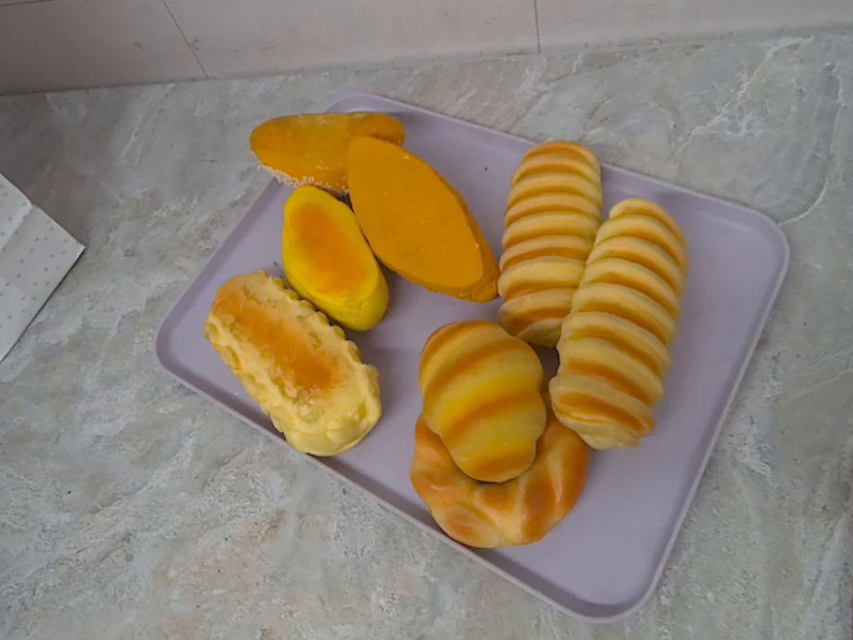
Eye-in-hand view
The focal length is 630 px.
The striped roll measures 2.6 inches across.
The segment joining the lilac tray at pixel (704, 445) and the striped roll at pixel (484, 403) has a length of 5.4 inches.
